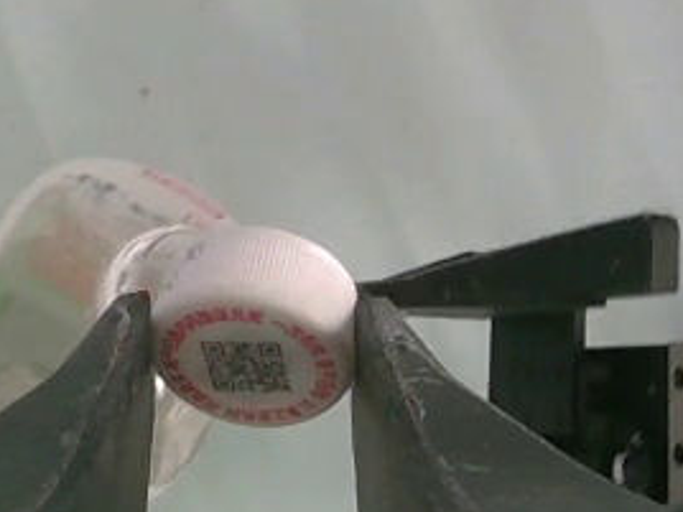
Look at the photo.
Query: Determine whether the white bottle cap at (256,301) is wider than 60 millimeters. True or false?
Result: false
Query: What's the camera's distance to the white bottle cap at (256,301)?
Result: about 13.2 centimeters
